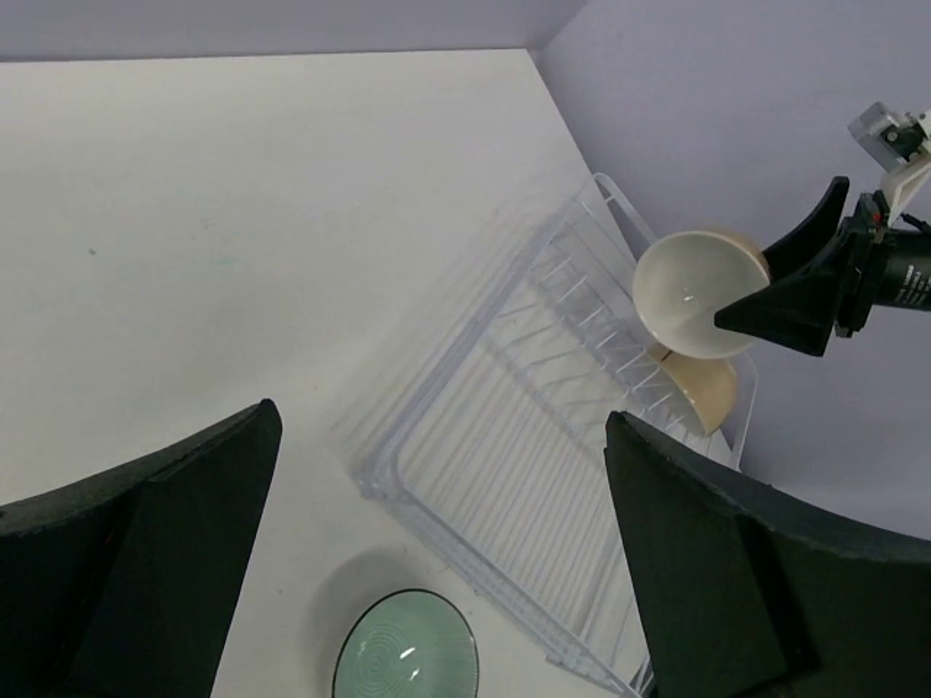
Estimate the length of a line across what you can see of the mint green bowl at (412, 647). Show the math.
True span: about 9.4 cm
Opposite edges: (345, 644), (474, 644)
Span in the image = 474 - 345 = 129 px
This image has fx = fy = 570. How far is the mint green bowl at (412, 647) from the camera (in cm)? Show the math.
Depth = focal length * true span / span in the image = 570 * 9.4 / 129 = 41.5 cm
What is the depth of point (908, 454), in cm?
68.7
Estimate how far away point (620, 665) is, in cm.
55.9
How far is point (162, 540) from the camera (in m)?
0.09
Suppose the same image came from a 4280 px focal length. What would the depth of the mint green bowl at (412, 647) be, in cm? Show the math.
Depth = focal length * true span / span in the image = 4280 * 9.4 / 129 = 311.9 cm
